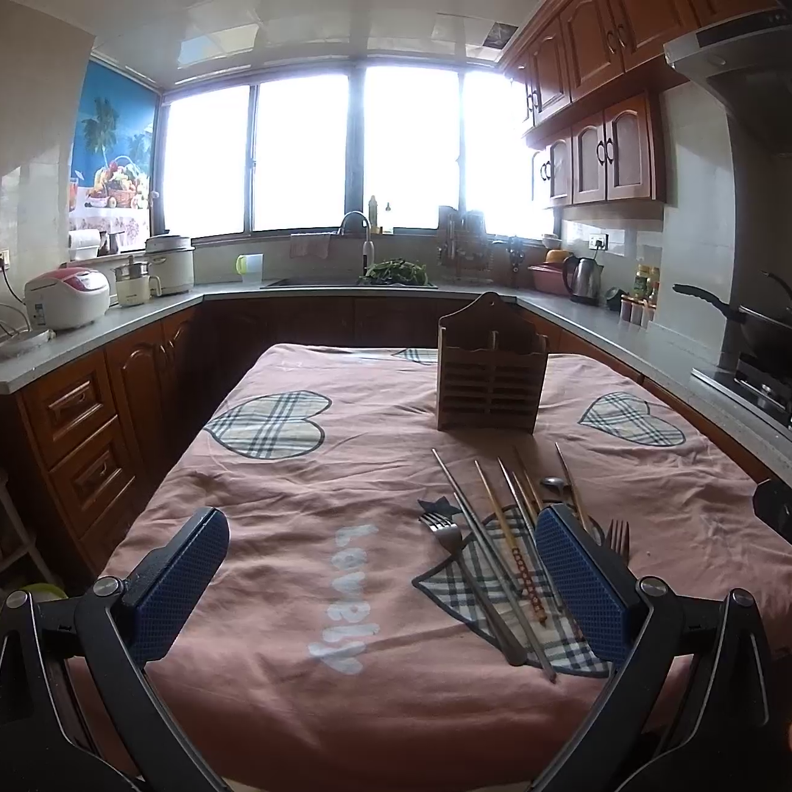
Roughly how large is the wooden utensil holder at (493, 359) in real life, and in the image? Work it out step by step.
Physical span ≈ 19.1 cm
Edge pixels: (490, 428), (494, 292)
Apparent span = √((494 − 490)² + (428 − 292)²) = 136 px
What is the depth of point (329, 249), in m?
1.971
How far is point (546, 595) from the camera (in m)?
0.248
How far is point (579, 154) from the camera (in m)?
1.234
